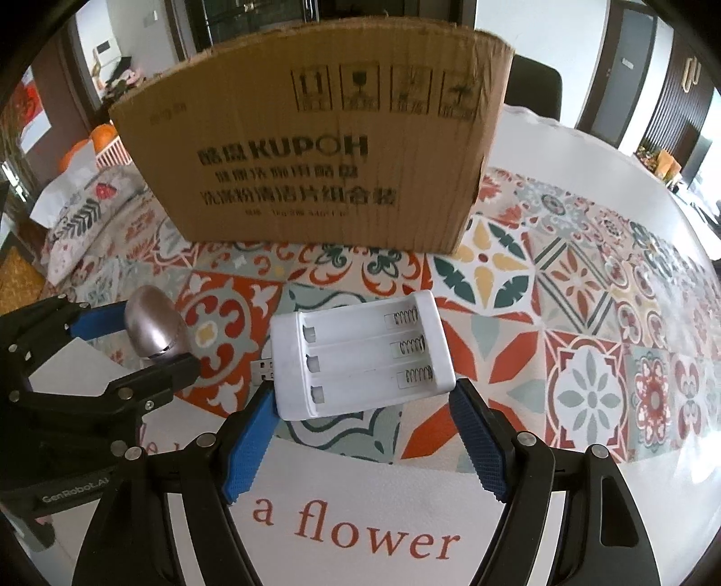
- Toward the white battery charger, does the cardboard box at (354, 131) need to move up or down in the image?
- Down
- Does the white battery charger have a width below 3 cm?
- No
